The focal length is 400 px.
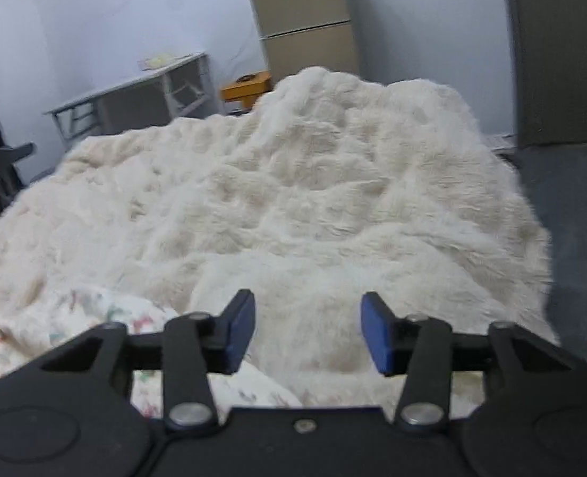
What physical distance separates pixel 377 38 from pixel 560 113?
1.022 meters

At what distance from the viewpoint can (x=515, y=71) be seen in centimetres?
157.8

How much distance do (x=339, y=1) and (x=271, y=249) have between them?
1.268 metres

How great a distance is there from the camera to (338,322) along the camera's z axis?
0.255 metres

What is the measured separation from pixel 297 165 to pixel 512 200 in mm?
292

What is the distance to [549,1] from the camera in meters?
1.337

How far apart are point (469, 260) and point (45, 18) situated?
3.008m

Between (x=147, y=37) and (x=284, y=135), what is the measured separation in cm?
194.0

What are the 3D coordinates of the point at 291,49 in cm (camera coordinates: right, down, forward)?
(-1.1, -74.6, 144.0)

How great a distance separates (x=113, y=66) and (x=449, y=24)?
77.31 inches

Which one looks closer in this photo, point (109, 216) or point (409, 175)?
point (409, 175)

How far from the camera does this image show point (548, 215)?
1.257m

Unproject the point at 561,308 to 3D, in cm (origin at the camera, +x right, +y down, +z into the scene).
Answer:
(73.7, 21.1, 90.4)

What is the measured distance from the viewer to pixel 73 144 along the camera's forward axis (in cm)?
217.2

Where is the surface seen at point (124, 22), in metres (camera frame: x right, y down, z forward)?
(-1.037, -1.270, 1.962)

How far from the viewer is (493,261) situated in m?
0.340

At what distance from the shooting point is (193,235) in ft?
1.492

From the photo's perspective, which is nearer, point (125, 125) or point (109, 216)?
point (109, 216)

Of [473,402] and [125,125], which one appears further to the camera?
[125,125]

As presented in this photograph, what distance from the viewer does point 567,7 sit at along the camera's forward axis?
1.318 meters

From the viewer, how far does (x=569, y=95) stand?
154.7cm

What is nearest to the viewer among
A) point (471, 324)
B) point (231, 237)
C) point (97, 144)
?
point (471, 324)

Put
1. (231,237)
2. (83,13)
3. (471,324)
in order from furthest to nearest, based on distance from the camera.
(83,13), (231,237), (471,324)
